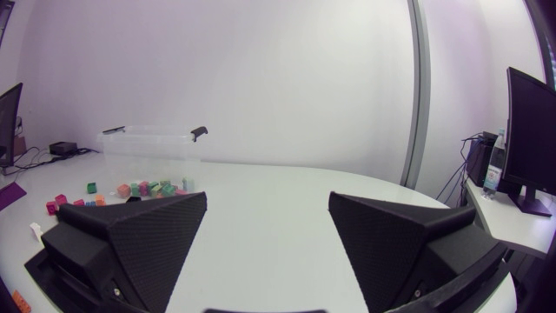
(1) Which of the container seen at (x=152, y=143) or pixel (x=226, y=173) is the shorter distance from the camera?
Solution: The container seen at (x=152, y=143)
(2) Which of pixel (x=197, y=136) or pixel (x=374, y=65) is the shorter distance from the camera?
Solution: Pixel (x=197, y=136)
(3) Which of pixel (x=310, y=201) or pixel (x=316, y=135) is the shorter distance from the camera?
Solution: Pixel (x=310, y=201)
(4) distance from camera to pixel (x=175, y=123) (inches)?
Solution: 30.6 inches
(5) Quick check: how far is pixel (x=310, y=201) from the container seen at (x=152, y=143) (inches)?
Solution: 16.5 inches
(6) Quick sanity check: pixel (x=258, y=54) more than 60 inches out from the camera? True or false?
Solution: False
